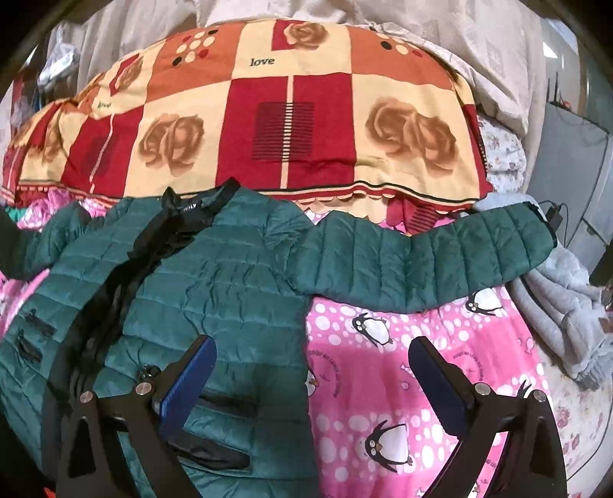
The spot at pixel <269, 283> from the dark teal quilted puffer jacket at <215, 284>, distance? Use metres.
0.065 m
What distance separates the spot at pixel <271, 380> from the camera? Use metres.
0.183 m
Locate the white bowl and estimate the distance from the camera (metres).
This image doesn't seem to have a white bowl in it.
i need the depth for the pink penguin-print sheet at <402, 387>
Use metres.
0.210 m
